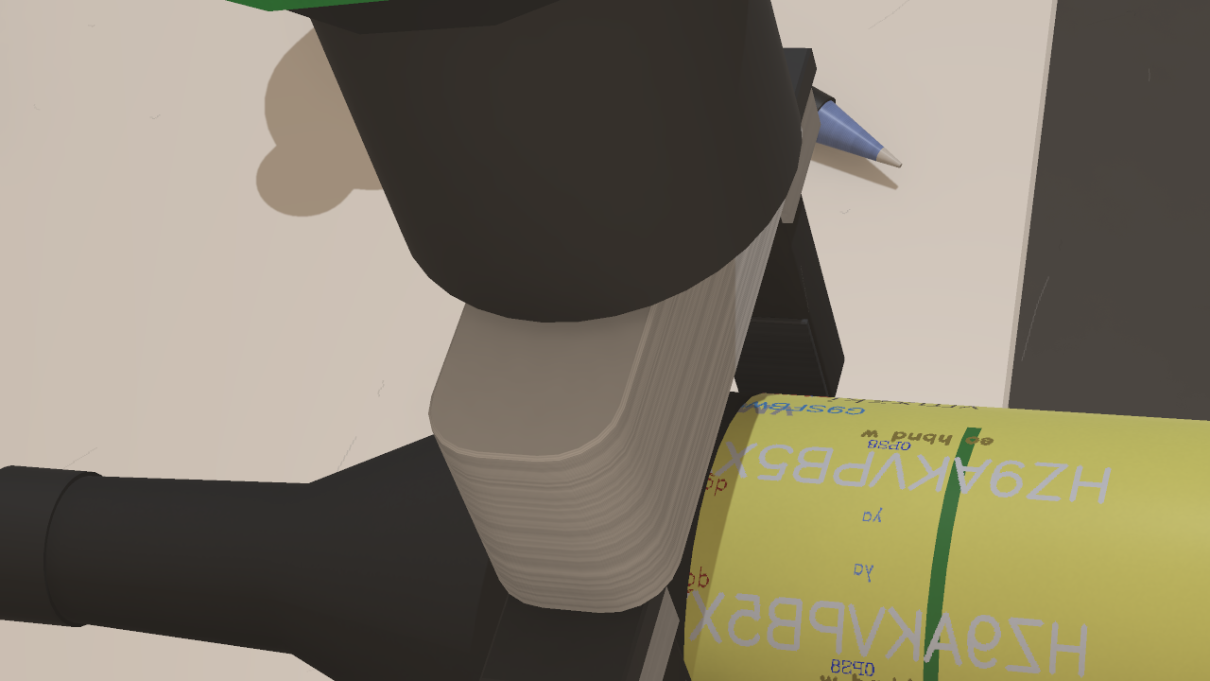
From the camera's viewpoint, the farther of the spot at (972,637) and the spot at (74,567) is the spot at (74,567).
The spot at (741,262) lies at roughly 17.2 inches from the camera.
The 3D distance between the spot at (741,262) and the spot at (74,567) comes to 6.4 inches.
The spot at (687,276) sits 15.5 inches from the camera.
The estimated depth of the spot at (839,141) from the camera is 39.9 inches.
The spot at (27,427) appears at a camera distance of 37.9 inches.
